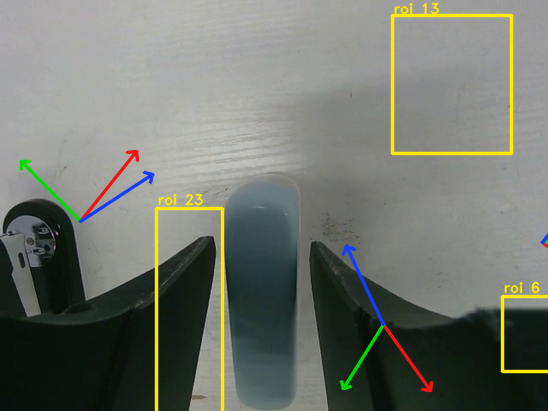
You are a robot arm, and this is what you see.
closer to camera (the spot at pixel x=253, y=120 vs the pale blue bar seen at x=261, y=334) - The pale blue bar seen at x=261, y=334.
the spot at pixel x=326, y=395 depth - 3.9 inches.
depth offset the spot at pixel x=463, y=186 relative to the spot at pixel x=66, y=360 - 4.3 inches.
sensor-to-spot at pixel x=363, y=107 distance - 6.2 inches.
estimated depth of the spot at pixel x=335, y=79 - 6.1 inches.
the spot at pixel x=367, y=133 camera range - 6.3 inches.
